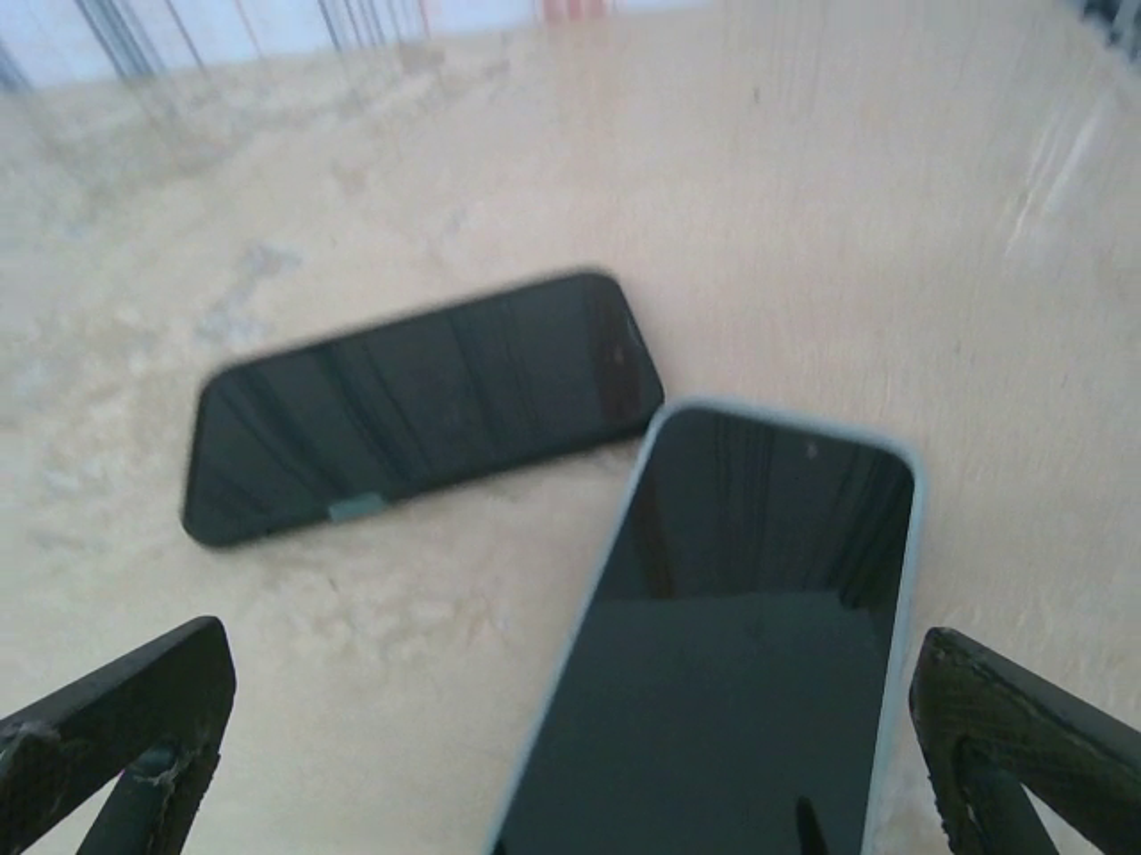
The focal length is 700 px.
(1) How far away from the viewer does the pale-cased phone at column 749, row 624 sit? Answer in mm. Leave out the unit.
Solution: 167
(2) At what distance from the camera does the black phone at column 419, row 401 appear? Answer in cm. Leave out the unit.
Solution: 22.4
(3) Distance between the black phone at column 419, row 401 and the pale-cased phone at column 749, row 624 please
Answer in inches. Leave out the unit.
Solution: 4.7
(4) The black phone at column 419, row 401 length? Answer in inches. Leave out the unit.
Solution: 5.9
